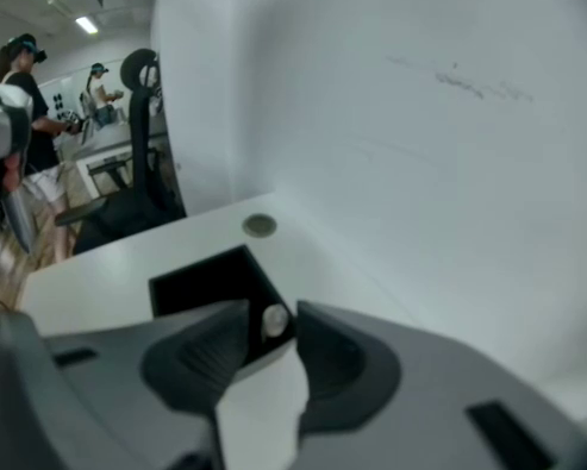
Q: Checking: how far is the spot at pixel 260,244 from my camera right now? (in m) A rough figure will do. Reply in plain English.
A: The spot at pixel 260,244 has a depth from the camera of 0.32 m.
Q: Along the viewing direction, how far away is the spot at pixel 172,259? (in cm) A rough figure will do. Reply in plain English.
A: Looking through the camera, the spot at pixel 172,259 is about 27 cm away.
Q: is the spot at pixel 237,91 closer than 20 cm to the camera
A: Nope.
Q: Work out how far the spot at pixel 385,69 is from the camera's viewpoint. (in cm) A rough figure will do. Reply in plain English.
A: The depth of the spot at pixel 385,69 is 15 cm.
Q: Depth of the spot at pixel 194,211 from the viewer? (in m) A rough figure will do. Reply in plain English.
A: Seen from the camera, the spot at pixel 194,211 lies at a depth of 0.65 m.
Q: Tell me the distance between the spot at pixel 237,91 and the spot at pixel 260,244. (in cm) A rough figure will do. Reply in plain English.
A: Measured point to point, the spot at pixel 237,91 and the spot at pixel 260,244 are 44 cm apart.
